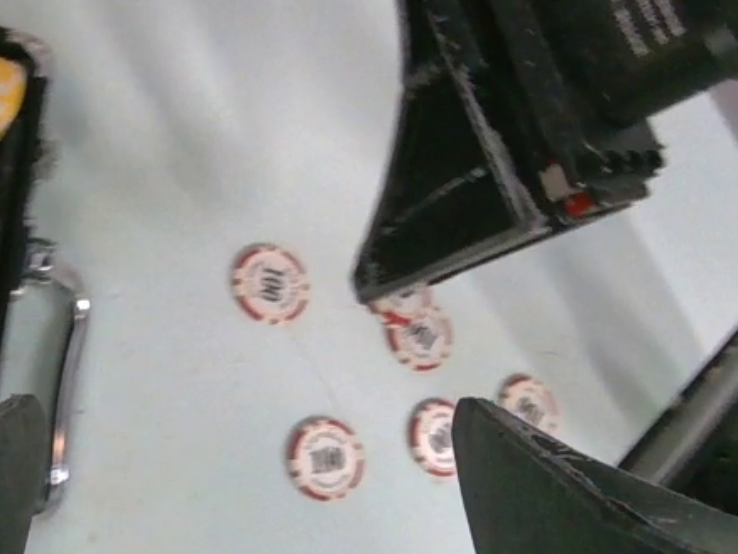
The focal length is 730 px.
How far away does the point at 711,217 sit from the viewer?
585mm

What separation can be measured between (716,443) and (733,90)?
33.5cm

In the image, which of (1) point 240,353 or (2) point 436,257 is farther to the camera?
(1) point 240,353

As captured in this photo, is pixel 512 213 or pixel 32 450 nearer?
pixel 32 450

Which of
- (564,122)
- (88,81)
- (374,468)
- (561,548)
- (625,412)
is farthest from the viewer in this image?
(625,412)

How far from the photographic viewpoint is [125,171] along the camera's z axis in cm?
34.0

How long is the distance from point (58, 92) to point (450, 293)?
236 mm

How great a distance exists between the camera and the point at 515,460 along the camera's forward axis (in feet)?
0.381

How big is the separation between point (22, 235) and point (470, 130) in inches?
6.73

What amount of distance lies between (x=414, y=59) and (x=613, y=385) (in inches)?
12.08

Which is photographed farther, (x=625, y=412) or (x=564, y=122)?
(x=625, y=412)

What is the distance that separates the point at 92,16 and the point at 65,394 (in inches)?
7.47

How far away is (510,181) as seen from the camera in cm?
23.1

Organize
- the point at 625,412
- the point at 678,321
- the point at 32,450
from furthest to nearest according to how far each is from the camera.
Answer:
the point at 678,321, the point at 625,412, the point at 32,450

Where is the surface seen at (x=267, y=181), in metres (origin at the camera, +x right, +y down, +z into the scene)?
(-0.054, -0.050, 0.382)

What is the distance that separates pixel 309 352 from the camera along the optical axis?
1.211 ft

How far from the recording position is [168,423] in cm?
31.9

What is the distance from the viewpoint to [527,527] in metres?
0.110

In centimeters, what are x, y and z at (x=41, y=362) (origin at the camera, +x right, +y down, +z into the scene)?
(-14.1, 3.6, 29.4)

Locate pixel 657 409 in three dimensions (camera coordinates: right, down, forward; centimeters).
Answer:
(18.4, 8.7, 49.9)

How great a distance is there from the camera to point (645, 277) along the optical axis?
52.7cm

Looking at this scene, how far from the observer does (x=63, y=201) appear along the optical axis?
31.9 cm

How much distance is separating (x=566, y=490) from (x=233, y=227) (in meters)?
0.287
